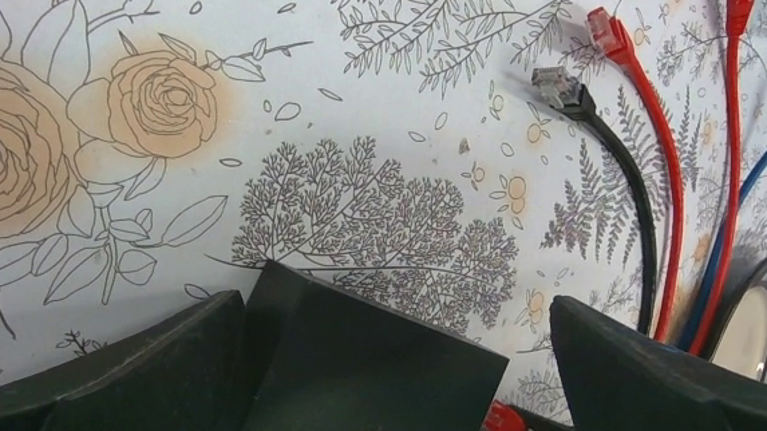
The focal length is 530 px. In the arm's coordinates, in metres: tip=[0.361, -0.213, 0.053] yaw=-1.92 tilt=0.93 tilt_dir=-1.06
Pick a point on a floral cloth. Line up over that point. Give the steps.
Floral cloth: at (221, 94)
Where the gripper would land: (376, 299)
Error right in the picture ~ -0.034 m
Error up in the picture ~ 0.058 m
Picture right, in the arm's axes = (cos(yaw), sin(yaw)) = (cos(-1.92), sin(-1.92)) = (-0.342, -0.940)
Picture up, in the arm's axes = (-sin(yaw), cos(yaw)) = (0.940, -0.342)
Move = error right * picture right + error up * picture up = -0.034 * (-0.342, -0.940) + 0.058 * (0.940, -0.342) = (0.066, 0.012) m
Target = tip + move = (0.361, -0.213) + (0.066, 0.012) = (0.427, -0.201) m
Length of the move = sqrt(0.066**2 + 0.012**2) = 0.067 m
Lined up to begin with (within 0.02 m)? 0.067 >= 0.02, so no
